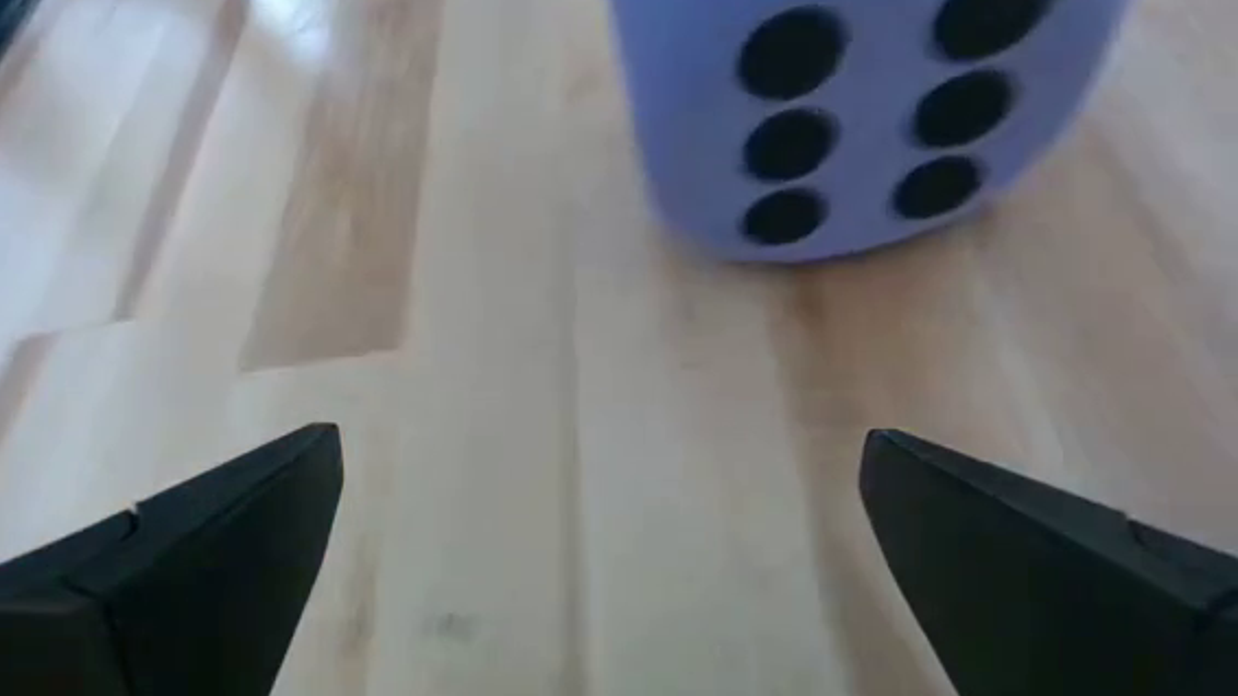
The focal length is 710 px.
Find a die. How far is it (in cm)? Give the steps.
Location: (860, 68)
Edges: (631, 99), (1083, 99)
Span in pixels = 1083 − 631 = 452 px
Real span ≈ 7.7 cm
Depth = focal length × real span / span in pixels = 710 × 7.7 / 452 = 12.1 cm
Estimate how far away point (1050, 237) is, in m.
0.148
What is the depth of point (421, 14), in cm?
26.6
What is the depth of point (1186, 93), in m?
0.158
